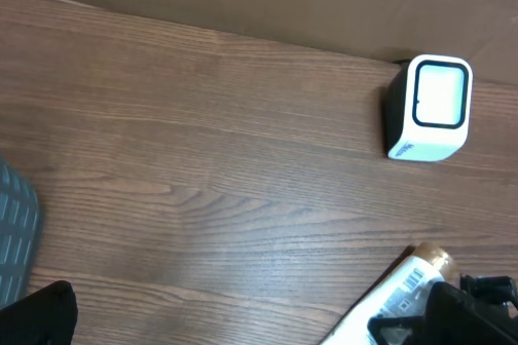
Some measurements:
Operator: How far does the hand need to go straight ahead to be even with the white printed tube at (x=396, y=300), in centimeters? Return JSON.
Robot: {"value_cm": 21.8}
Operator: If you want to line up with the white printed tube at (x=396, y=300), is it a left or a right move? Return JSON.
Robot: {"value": "right"}
